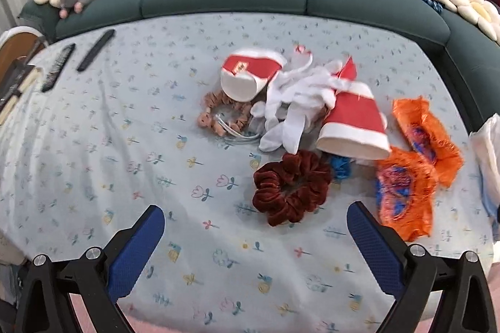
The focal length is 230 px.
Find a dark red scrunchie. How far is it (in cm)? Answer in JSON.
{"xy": [291, 187], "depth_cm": 23.6}
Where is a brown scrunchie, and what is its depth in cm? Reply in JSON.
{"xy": [220, 117], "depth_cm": 29.7}
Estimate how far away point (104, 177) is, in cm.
24.9
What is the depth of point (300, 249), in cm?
20.6
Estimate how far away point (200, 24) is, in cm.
44.6
